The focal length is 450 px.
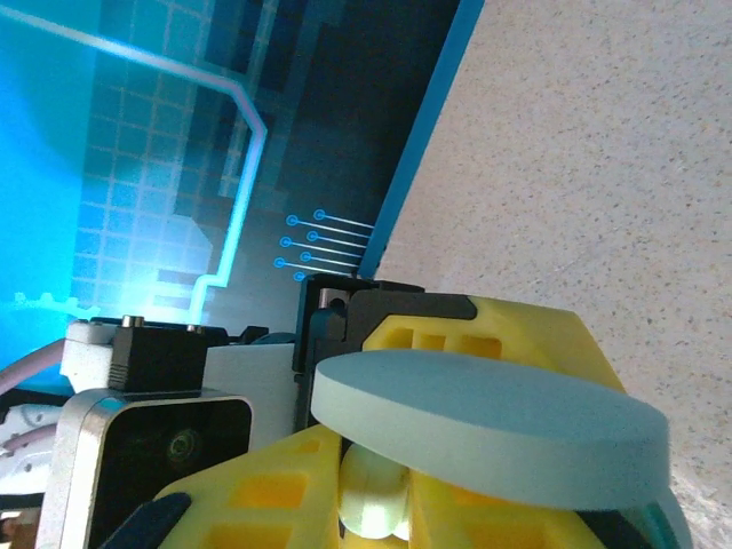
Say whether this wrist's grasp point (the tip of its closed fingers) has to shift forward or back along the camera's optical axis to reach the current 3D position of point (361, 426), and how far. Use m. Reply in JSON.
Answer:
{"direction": "back", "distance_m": 0.028}

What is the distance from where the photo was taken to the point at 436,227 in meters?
0.575

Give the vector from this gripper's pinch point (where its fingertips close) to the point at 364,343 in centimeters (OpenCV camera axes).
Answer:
(-0.2, -1.7, 3.1)

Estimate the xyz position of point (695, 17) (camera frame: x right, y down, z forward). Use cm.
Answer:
(24.2, -19.3, 32.8)

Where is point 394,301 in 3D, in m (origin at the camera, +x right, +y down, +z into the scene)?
(0.007, 0.006, 0.119)

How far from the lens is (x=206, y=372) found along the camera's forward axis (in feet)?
0.458

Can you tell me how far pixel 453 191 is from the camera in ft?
1.820

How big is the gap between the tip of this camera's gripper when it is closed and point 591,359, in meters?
0.053

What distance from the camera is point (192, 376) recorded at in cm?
12.2

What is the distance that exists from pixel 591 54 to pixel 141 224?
0.573m

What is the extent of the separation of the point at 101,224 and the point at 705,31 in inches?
26.37

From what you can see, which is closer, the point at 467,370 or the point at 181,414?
the point at 467,370

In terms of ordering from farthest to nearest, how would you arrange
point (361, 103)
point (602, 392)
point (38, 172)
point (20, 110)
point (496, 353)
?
point (361, 103)
point (38, 172)
point (20, 110)
point (496, 353)
point (602, 392)

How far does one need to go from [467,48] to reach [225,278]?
0.474 metres

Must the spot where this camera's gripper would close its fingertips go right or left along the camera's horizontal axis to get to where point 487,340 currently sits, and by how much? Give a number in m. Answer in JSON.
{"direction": "right", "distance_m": 0.026}

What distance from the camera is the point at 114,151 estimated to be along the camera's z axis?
561mm

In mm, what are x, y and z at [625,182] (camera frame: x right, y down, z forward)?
(207, -78, 357)

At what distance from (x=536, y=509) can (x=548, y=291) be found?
1.240 ft

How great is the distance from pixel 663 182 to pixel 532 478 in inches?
14.03

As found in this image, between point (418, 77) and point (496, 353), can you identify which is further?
point (418, 77)

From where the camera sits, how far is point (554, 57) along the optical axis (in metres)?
0.442

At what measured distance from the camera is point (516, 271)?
444mm

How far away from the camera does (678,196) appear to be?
31.9 cm

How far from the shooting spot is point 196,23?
0.528m

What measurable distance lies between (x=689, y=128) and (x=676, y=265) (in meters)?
0.100

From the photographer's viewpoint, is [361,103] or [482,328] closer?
[482,328]

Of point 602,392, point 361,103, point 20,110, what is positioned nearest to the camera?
point 602,392
